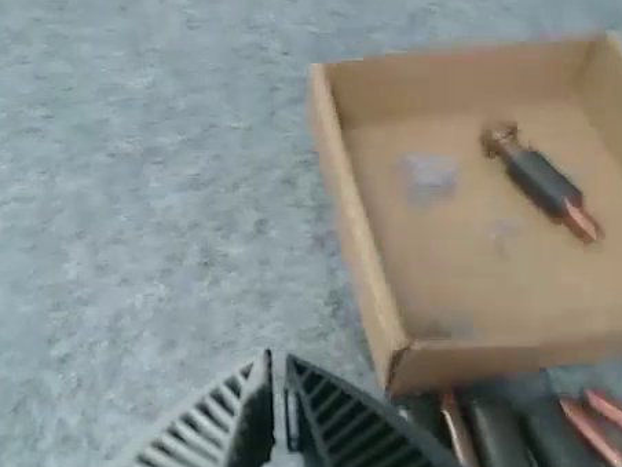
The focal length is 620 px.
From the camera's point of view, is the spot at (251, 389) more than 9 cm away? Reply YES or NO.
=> YES
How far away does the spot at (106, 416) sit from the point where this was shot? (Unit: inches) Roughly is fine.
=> 9 in
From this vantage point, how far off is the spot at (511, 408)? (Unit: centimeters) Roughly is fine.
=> 21 cm
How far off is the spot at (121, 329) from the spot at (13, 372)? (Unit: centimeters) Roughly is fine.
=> 4 cm
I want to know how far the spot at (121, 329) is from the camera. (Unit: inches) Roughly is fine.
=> 10 in
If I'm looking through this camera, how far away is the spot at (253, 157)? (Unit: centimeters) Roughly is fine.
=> 29 cm
